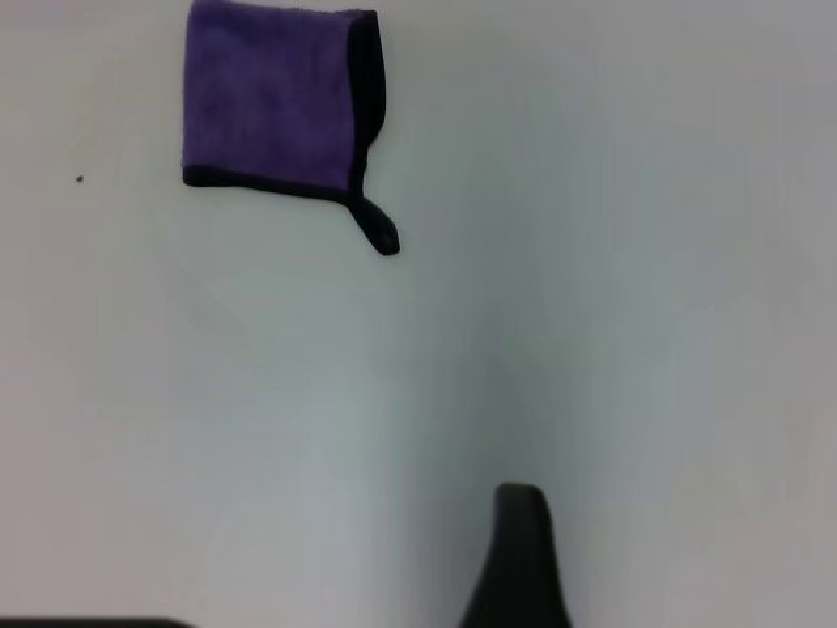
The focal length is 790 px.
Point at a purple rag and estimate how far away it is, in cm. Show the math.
Pixel: (285, 85)
Edges: (184, 124), (379, 129)
Apparent size = √((379 − 184)² + (129 − 124)²) = 195 px
Actual size ≈ 11.9 cm
Distance = focal length × actual size / apparent size = 790 × 11.9 / 195 = 48.2 cm
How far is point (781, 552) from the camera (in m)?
0.46
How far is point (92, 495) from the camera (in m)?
0.45
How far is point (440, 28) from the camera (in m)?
0.52
